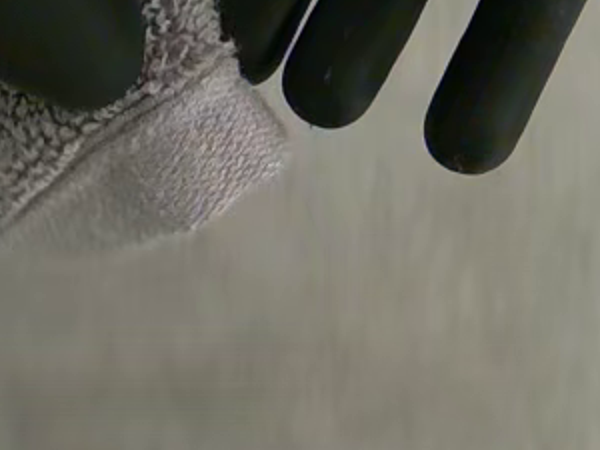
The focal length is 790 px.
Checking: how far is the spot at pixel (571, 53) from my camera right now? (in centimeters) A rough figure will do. 64 centimetres
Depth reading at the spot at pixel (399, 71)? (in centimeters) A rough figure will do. 67 centimetres
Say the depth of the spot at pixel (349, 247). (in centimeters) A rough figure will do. 79 centimetres
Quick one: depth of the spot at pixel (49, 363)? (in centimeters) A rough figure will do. 98 centimetres
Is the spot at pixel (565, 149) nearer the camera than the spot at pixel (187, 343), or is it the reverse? The spot at pixel (565, 149)
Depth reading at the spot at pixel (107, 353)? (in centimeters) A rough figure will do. 95 centimetres
